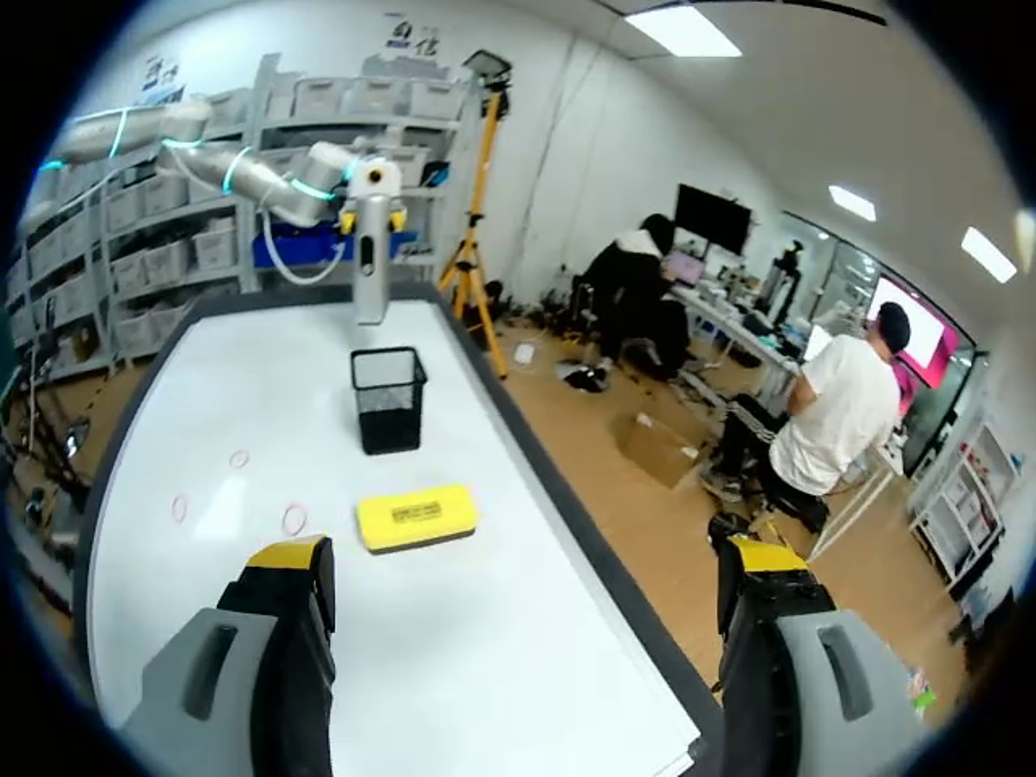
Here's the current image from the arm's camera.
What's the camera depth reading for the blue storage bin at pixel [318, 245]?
Somewhere near 1394 millimeters.

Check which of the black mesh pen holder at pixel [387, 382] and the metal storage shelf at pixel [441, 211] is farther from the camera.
My answer is the metal storage shelf.

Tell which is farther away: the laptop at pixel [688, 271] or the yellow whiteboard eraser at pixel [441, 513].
The more distant is the laptop.

